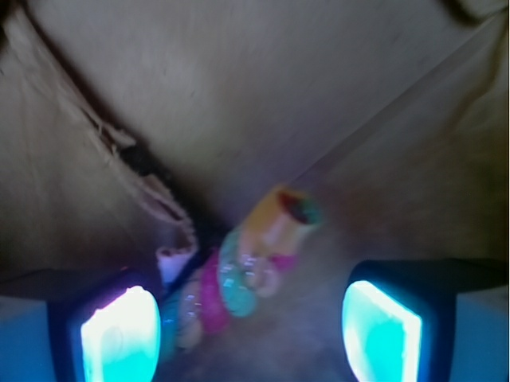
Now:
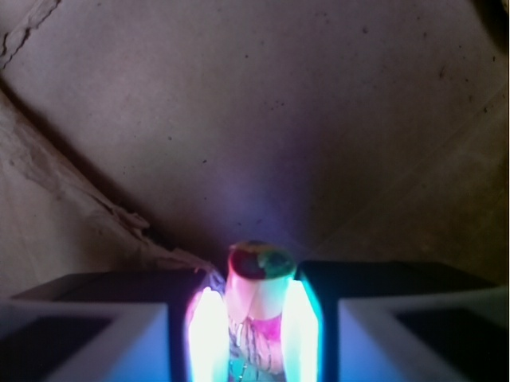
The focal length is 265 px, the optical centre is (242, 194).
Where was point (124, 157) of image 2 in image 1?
[125, 83]
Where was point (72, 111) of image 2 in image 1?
[86, 42]
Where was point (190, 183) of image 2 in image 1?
[178, 111]
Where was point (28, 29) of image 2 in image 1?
out of view
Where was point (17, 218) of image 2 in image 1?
[26, 133]
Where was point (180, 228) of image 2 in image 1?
[167, 152]
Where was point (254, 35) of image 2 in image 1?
out of view
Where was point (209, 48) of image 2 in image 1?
out of view
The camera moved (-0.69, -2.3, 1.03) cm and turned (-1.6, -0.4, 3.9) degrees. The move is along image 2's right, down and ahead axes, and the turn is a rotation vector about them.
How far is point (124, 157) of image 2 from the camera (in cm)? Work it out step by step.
Same point in image 1: (125, 83)
Lens distortion: small
Corrected for the turn = (125, 83) rotated by (1.6, 0.4, -3.9) degrees = (118, 83)
Parallax in y = 83 - 157 = -74 px
Pixels from centre = 83 - 194 = -111 px
Depth = (focal length · move down - pixels from centre · move ahead) / parallax = (265 · (-2.3) - (-111) · 1.03) / (-74) = (-609.5 - (-114.33)) / (-74) = -495.17 / (-74) = 6.7 cm
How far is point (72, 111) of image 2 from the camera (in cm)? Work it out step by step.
Same point in image 1: (86, 42)
Lens distortion: too large to triangulate
Depth ≈ 6.0 cm
